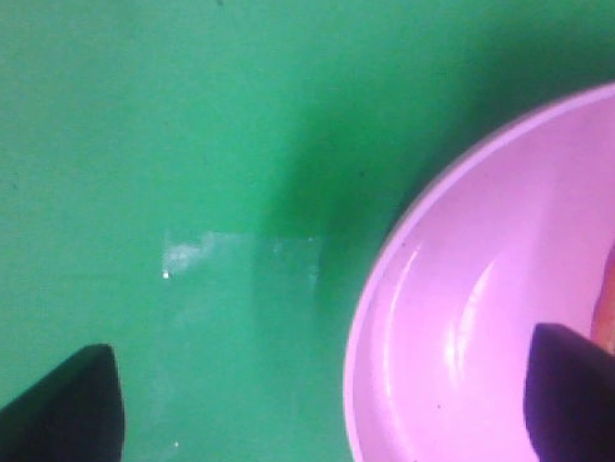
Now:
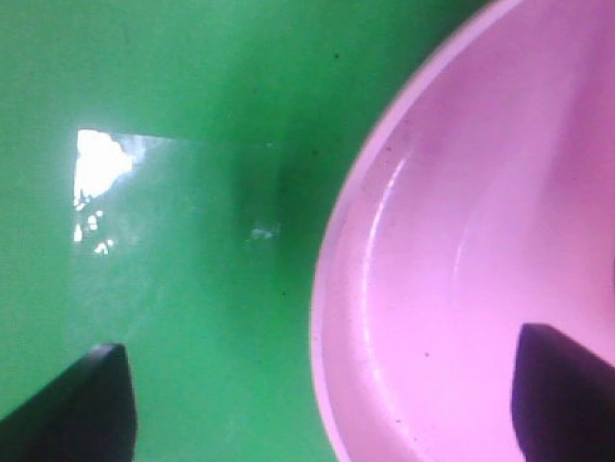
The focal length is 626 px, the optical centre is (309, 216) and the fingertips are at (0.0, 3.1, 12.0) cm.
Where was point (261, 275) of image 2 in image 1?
[303, 341]
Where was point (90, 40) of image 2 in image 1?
[178, 164]
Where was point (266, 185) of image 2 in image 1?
[308, 270]
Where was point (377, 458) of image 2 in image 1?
out of view
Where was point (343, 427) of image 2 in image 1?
out of view
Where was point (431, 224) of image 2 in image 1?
[439, 301]
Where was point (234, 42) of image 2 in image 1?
[284, 162]
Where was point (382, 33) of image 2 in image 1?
[396, 158]
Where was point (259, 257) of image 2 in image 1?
[301, 327]
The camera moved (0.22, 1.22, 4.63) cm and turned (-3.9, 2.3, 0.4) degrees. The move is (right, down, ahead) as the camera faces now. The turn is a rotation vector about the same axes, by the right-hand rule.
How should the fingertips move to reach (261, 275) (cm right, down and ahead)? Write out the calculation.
Same point in image 1: (303, 341)
Lens distortion: small
Without the rotation = (303, 341) rotated by (3.9, -2.3, -0.4) degrees = (279, 297)
Shift in y = 297 - 275 = 22 px
Pixels from centre = 297 - 216 = 81 px
Depth = (focal length · move down - pixels from centre · move ahead) / shift = (626 · 1.22 - 81 · 4.63) / 22 = (763.72 - 375.03) / 22 = 388.69 / 22 = 17.7 cm
Right of the camera = (x - centre x) · depth / focal length = (261 - 309) · 17.7 / 626 = -1.4 cm
Down from the camera = (y - centre y) · depth / focal length = (275 - 216) · 17.7 / 626 = 1.7 cm
From the fingertips = (right, down, depth) - fingertips = (-1.4, 1.7, 17.7) - (0.0, 3.1, 12.0) = (-1.4, -1.4, 5.7) cm
Is that point where the fingertips would close? no
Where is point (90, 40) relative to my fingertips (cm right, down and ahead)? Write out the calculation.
Same point in image 1: (178, 164)
Lens distortion: small
Without the rotation = (178, 164) rotated by (3.9, -2.3, -0.4) degrees = (150, 121)
Shift in y = 121 - 40 = 81 px
Pixels from centre = 121 - 216 = -95 px
Depth = (focal length · move down - pixels from centre · move ahead) / shift = (626 · 1.22 - (-95) · 4.63) / 81 = (763.72 - (-439.85)) / 81 = 1203.57 / 81 = 14.9 cm
Right of the camera = (x - centre x) · depth / focal length = (90 - 309) · 14.9 / 626 = -5.2 cm
Down from the camera = (y - centre y) · depth / focal length = (40 - 216) · 14.9 / 626 = -4.2 cm
From the fingertips = (right, down, depth) - fingertips = (-5.2, -4.2, 14.9) - (0.0, 3.1, 12.0) = (-5.2, -7.3, 2.9) cm
Is that point where the fingertips would close? no
